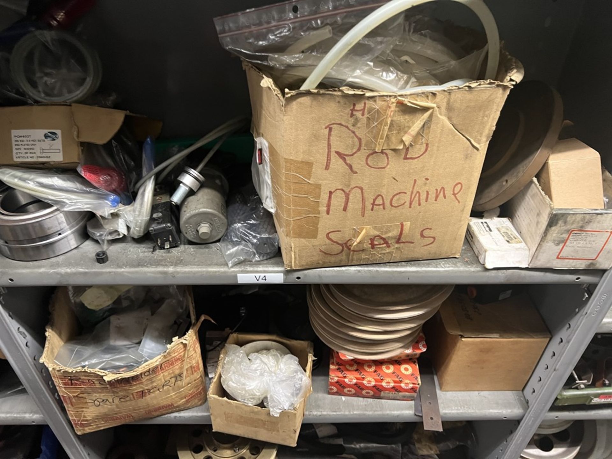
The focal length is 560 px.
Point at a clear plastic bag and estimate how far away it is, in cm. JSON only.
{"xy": [124, 326], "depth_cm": 100.4}
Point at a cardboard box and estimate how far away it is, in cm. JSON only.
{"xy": [373, 168], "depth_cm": 70.2}
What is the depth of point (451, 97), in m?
0.66
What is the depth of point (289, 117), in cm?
65.8
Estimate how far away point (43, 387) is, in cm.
93.8
